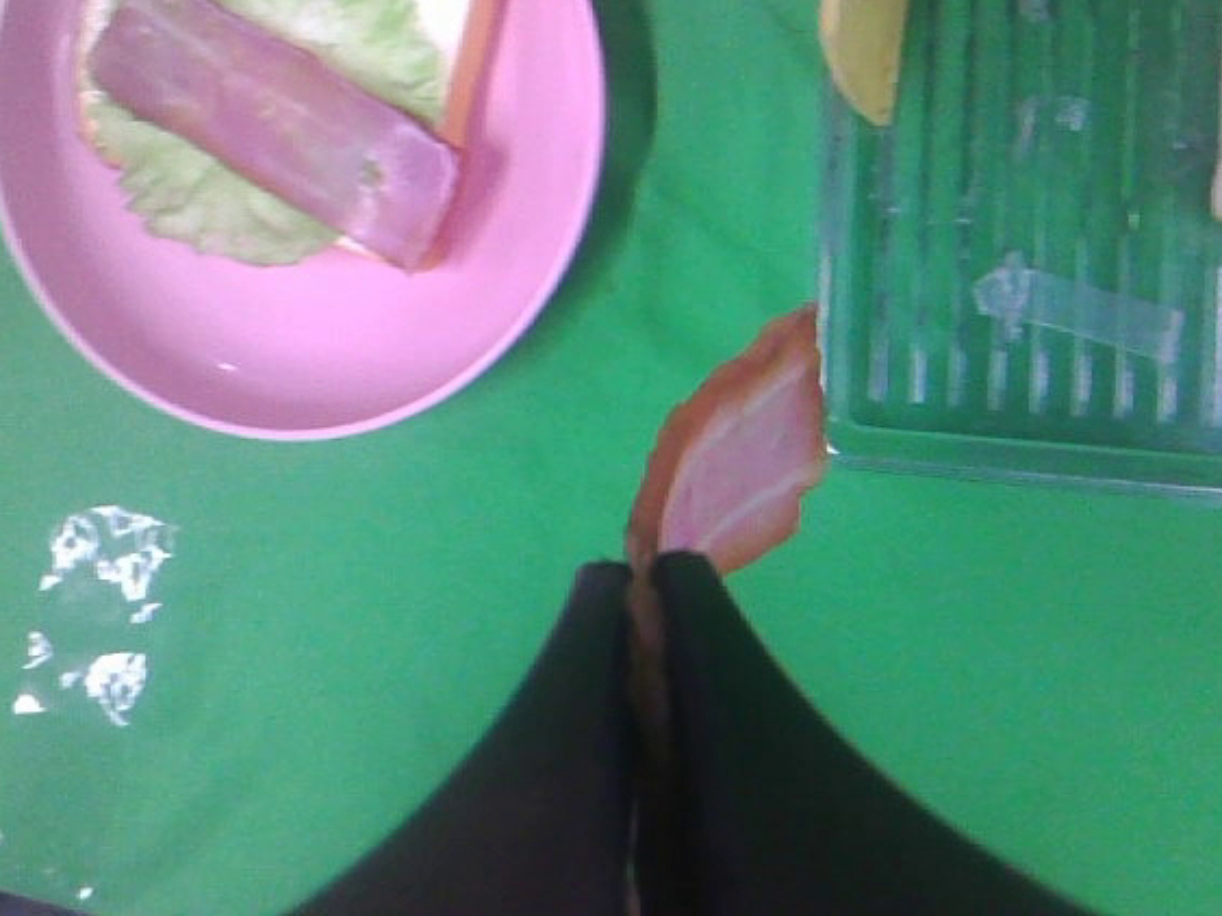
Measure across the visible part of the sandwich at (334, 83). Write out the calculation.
Actual span ≈ 13.2 cm
Endpoints: (77, 45), (474, 105)
Apparent span = sqrt((474 - 77)^2 + (105 - 45)^2) = 402 px
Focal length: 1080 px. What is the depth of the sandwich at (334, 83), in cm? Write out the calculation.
Distance from the camera = focal length * actual span / apparent span = 1080 * 13.2 / 402 = 35.5 cm
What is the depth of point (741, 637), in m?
0.098
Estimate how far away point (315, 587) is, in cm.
36.7
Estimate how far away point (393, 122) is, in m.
0.322
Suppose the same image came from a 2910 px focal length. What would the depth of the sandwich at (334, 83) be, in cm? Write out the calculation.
Distance from the camera = focal length * actual span / apparent span = 2910 * 13.2 / 402 = 95.6 cm
